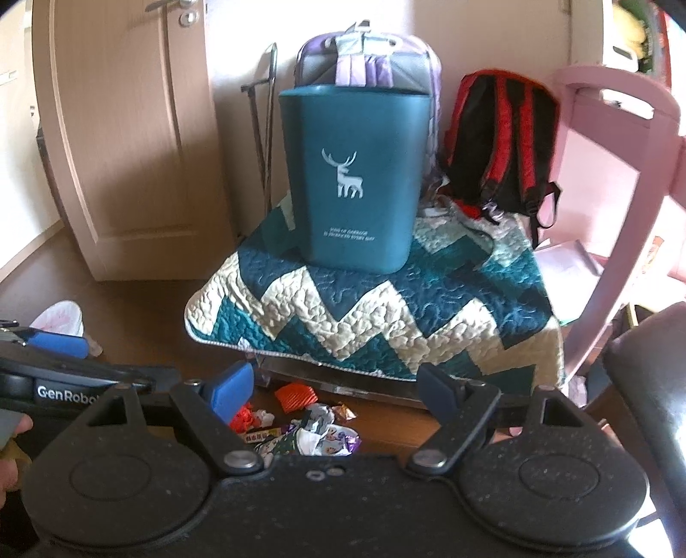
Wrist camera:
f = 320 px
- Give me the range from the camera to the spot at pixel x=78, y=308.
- 77 cm
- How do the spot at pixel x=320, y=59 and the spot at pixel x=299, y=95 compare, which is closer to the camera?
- the spot at pixel x=299, y=95
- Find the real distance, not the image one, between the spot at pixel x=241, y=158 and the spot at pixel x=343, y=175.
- 64 cm
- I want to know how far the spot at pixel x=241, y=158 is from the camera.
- 91 cm
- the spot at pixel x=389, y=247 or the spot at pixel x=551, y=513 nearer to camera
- the spot at pixel x=551, y=513
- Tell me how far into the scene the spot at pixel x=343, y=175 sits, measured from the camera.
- 41 cm
